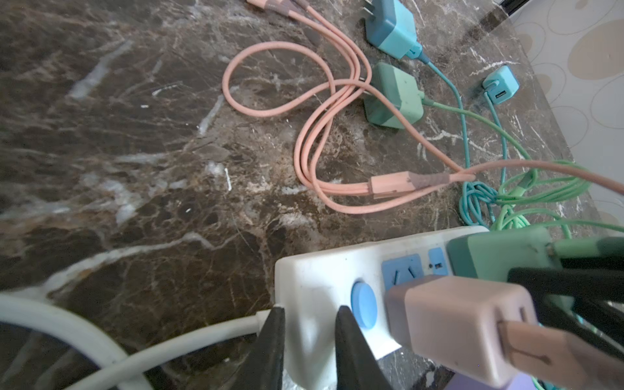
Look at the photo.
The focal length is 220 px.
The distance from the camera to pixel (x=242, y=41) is 0.151 m.
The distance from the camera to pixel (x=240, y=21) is 0.154 m.
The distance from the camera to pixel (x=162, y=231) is 0.103 m.
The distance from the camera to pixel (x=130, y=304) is 0.091 m.
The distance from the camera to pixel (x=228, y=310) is 0.107 m.
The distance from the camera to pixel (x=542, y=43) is 0.537 m.
